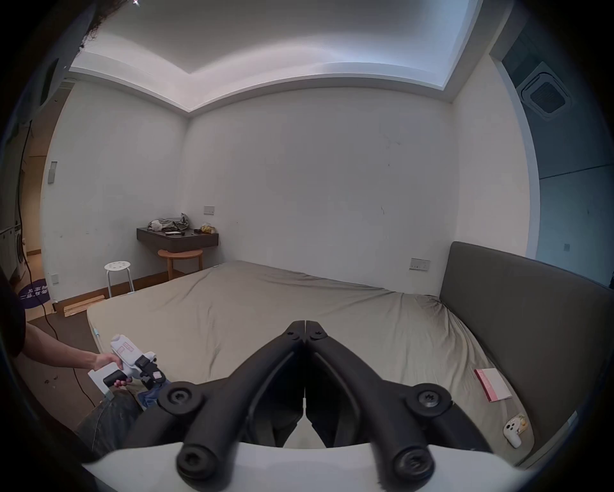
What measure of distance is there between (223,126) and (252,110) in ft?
1.378

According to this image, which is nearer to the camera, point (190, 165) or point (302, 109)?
point (302, 109)

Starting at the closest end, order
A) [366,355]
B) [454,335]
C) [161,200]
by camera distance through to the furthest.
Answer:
[366,355] → [454,335] → [161,200]

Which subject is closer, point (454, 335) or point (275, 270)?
point (454, 335)

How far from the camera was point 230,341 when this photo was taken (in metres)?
0.633

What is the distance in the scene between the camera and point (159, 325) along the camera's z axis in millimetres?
584

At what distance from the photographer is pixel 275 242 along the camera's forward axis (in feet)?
5.512

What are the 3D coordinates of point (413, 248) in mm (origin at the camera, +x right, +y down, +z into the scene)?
(881, 14, 1335)

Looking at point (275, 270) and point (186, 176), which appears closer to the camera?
point (275, 270)

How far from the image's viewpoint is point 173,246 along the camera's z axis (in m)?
1.312

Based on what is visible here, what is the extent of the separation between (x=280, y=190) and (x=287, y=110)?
861 mm

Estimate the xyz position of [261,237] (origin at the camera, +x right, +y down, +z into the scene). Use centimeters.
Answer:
(-44.2, -8.3, 171.7)

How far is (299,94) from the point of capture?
1437 millimetres

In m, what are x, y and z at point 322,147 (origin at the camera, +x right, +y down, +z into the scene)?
(0.136, -0.870, 1.455)

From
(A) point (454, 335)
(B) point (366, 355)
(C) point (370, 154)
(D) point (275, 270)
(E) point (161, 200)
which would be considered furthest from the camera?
(E) point (161, 200)

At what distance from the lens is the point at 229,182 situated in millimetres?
1762

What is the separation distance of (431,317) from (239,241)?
5.933ft

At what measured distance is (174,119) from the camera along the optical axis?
164.2 cm

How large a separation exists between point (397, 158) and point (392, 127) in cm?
30.8

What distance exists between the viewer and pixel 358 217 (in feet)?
4.741

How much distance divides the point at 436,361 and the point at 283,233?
1477 mm

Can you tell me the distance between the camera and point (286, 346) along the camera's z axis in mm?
81

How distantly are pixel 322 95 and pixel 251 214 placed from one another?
1.397 metres
